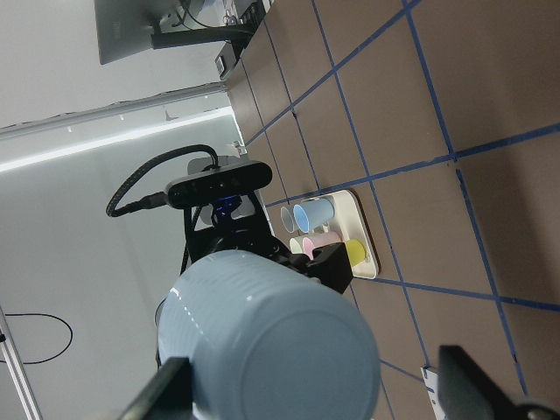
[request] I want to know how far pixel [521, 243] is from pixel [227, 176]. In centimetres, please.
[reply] approximately 46.3 centimeters
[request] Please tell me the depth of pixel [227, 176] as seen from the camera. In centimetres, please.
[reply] approximately 32.1 centimeters
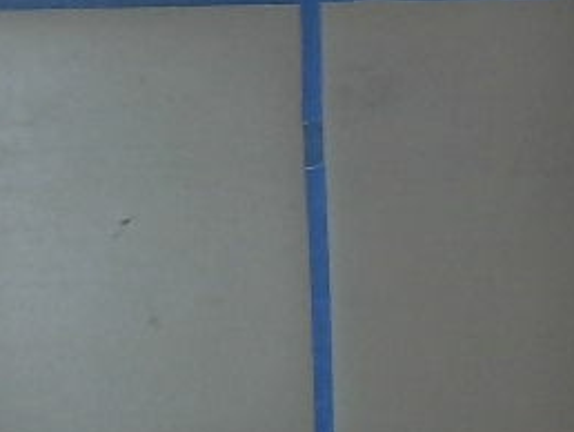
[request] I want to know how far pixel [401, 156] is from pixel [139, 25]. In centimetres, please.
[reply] approximately 13.9 centimeters
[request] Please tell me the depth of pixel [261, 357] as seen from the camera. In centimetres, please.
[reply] approximately 53.2 centimeters
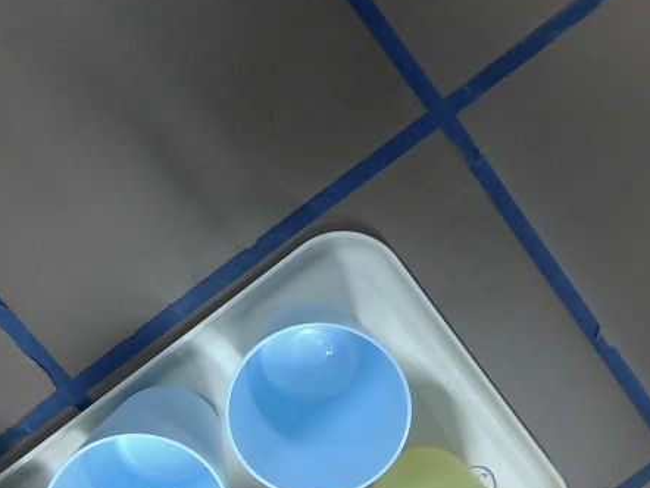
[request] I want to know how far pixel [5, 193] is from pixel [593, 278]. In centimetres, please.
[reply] approximately 30.8 centimeters
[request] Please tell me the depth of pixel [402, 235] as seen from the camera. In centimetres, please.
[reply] approximately 35.8 centimeters
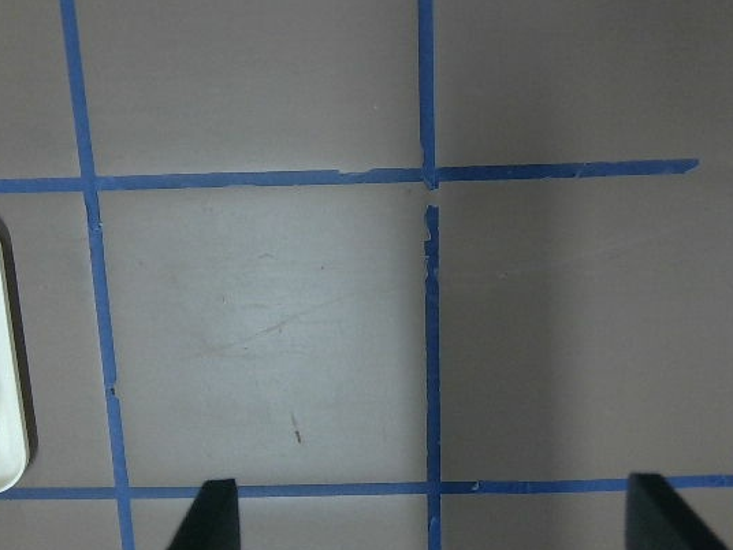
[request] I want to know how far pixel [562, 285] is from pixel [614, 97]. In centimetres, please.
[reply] approximately 13.3 centimeters
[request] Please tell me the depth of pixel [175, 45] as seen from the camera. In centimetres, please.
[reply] approximately 42.7 centimeters
